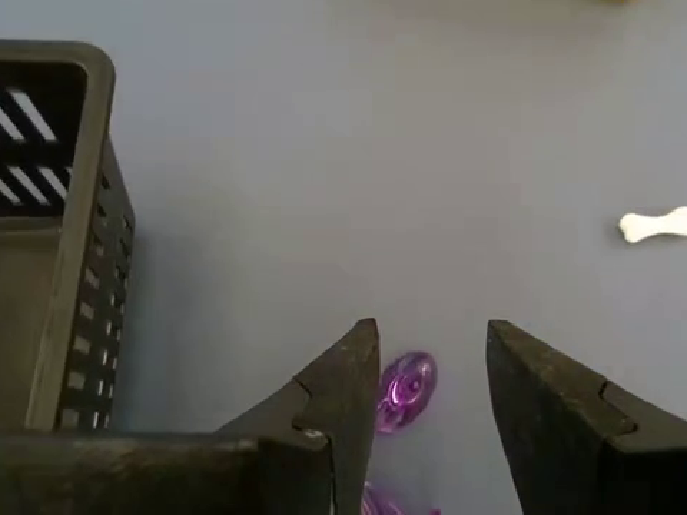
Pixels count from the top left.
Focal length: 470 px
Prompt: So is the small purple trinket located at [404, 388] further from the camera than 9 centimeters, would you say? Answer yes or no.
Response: yes

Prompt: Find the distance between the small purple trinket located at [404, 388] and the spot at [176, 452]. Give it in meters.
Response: 0.095 meters

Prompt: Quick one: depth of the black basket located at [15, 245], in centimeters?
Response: 13.3 centimeters

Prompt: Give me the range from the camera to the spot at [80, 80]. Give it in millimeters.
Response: 94 millimeters

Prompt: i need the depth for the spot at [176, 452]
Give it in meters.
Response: 0.036 meters

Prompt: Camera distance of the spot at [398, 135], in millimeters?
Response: 154 millimeters

